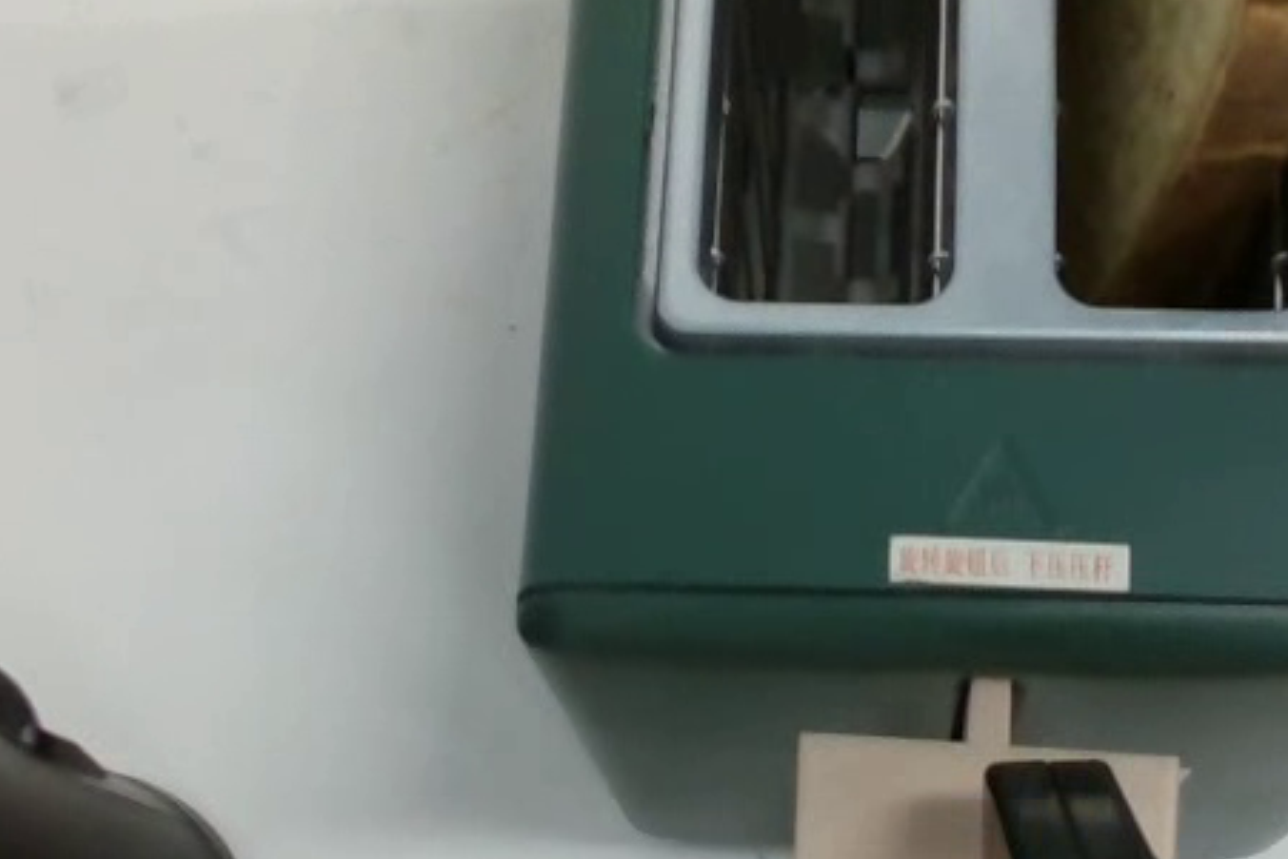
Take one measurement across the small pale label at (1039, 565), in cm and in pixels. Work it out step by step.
True size ≈ 3.0 cm
Endpoints: (888, 559), (1128, 569)
Size in the image = √((1128 − 888)² + (569 − 559)²) = 240 px
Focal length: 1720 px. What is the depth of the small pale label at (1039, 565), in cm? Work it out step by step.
Distance from the camera = focal length × true size ÷ size in the image = 1720 × 3.0 ÷ 240 = 21.5 cm
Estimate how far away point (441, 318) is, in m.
0.41
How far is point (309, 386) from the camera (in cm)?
40.5
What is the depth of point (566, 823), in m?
0.37
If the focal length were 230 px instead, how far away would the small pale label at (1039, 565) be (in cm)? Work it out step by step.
Distance from the camera = focal length × true size ÷ size in the image = 230 × 3.0 ÷ 240 = 2.9 cm
